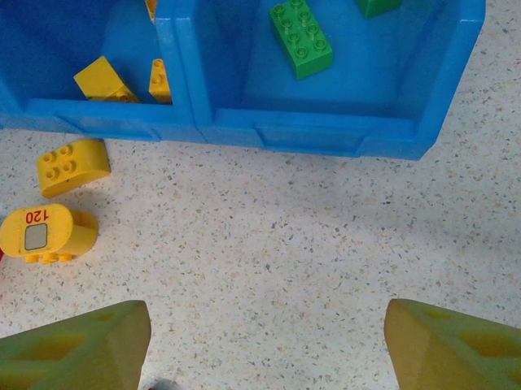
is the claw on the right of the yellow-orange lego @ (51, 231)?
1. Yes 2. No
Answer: 1
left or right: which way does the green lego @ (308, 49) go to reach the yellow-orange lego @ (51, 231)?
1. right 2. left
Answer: 2
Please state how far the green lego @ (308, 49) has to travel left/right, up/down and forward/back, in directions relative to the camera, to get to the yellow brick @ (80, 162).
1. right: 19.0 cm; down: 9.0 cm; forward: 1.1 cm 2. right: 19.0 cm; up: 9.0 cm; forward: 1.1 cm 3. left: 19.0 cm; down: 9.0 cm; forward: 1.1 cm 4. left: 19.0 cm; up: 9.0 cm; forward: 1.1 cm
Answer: 3
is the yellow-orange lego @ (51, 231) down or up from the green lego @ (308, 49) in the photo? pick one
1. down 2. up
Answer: 1
